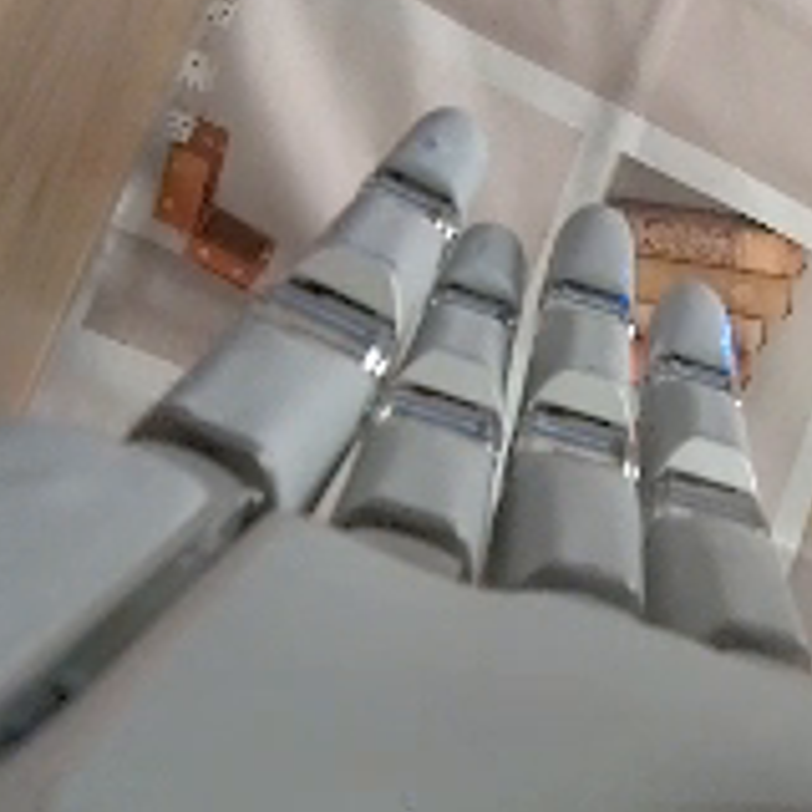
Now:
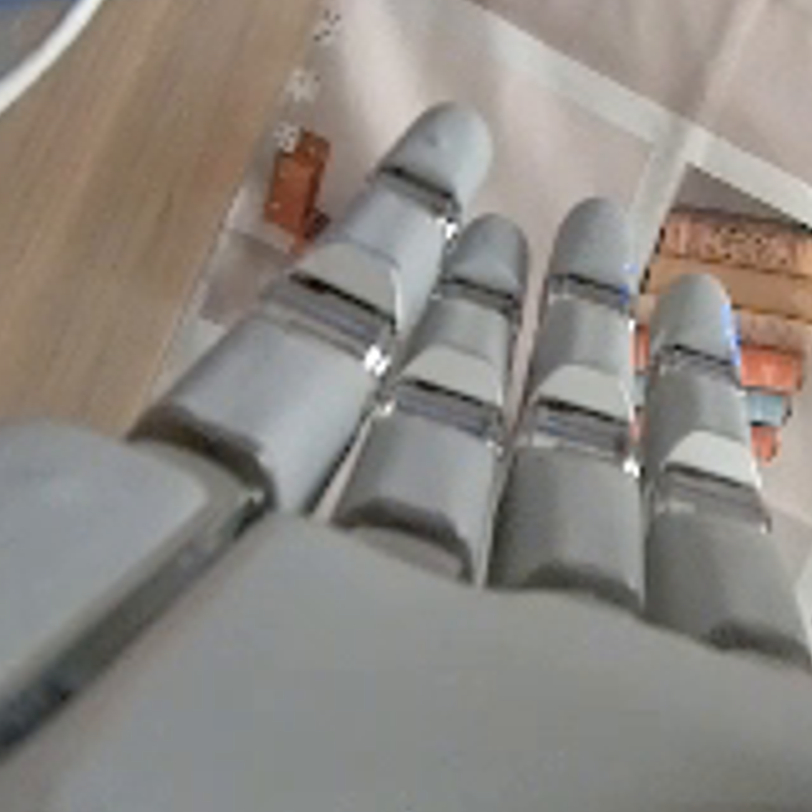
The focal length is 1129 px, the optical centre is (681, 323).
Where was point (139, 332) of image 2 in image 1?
[14, 331]
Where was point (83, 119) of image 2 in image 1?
out of view
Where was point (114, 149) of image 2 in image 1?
out of view
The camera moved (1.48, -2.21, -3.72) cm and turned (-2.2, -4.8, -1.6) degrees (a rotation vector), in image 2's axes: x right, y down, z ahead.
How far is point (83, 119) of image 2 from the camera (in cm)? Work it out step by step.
Match in image 1: out of view, so can't triangulate
Depth by eye: about 34.9 cm
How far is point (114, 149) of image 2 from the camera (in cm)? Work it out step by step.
Match in image 1: out of view, so can't triangulate
Depth by eye: about 37.9 cm
